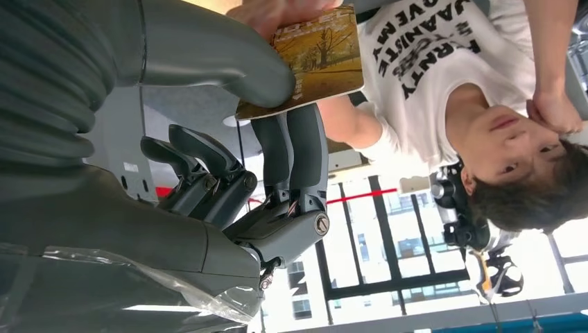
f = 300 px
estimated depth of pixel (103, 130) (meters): 0.99
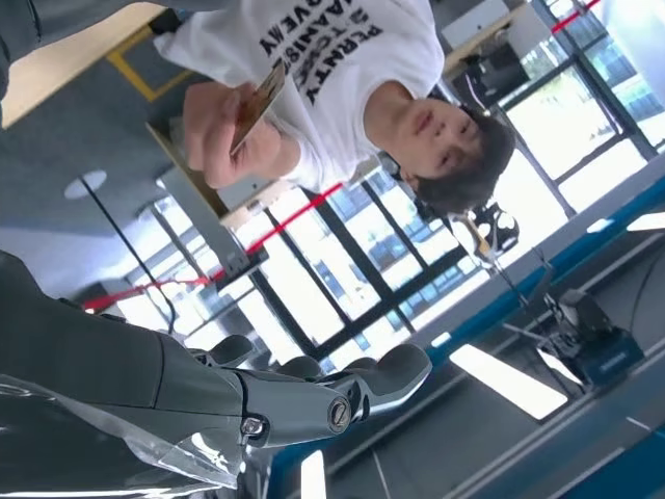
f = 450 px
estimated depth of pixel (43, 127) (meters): 2.02
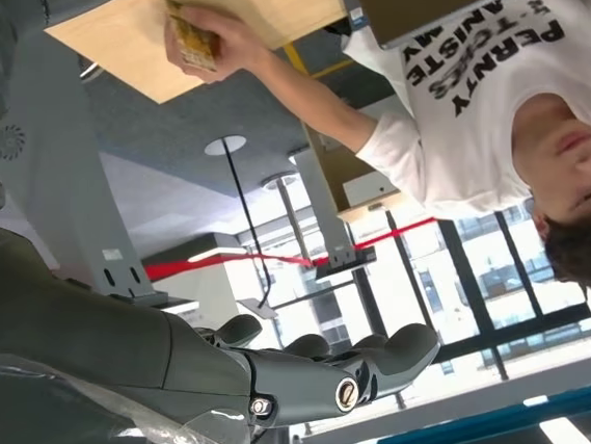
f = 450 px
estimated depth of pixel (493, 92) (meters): 0.74
